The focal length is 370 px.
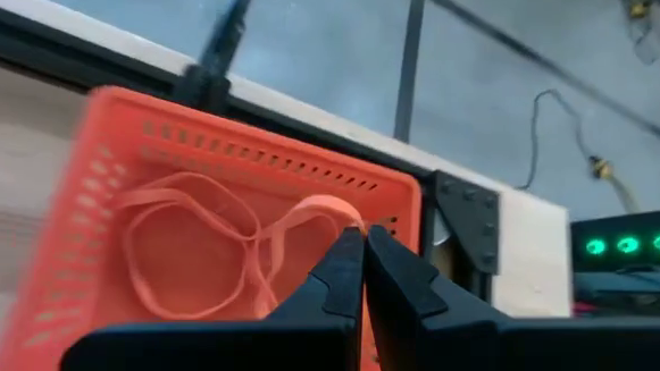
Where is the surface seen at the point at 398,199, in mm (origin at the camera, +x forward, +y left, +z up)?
(200, -37, -7)

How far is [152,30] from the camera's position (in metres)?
1.046

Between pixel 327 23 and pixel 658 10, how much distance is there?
3042mm

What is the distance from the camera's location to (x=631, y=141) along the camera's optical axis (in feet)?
7.146

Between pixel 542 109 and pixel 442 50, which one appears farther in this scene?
pixel 542 109

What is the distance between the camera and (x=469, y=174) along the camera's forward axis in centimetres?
28.4

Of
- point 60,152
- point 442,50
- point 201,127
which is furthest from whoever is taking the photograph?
point 442,50

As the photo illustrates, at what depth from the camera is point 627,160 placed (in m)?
2.111

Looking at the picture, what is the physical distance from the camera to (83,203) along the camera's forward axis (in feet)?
0.452

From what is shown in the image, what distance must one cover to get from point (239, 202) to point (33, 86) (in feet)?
0.371

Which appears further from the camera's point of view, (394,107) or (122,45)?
(394,107)

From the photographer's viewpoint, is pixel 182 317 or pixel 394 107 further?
pixel 394 107

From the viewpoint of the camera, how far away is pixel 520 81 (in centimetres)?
182.1

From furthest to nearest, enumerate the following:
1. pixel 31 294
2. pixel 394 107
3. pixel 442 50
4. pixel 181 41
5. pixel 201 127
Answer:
pixel 442 50, pixel 394 107, pixel 181 41, pixel 201 127, pixel 31 294

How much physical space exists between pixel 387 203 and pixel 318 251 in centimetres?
4.9

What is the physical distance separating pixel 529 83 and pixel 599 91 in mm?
654

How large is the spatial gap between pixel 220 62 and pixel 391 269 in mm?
144

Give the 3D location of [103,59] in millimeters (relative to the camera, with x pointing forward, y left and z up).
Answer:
(178, 110, 61)

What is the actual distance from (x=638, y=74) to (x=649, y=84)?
0.385 ft

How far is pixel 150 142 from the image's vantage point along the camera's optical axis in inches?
6.51

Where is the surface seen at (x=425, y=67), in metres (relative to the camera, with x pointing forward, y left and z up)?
(1.532, -0.399, 0.494)

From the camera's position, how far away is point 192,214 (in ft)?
0.629

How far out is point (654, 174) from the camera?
7.253 feet
